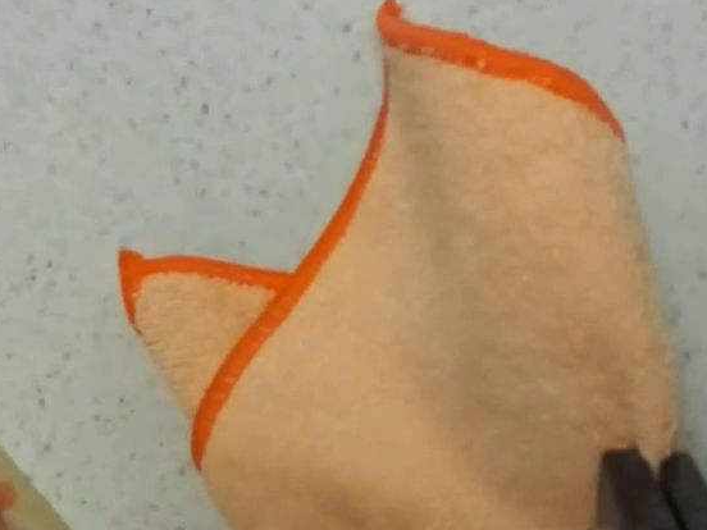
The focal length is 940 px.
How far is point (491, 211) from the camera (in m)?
0.194
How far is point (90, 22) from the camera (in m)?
0.224
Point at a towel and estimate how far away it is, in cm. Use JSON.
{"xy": [409, 379], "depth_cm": 20.6}
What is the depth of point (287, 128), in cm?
21.7
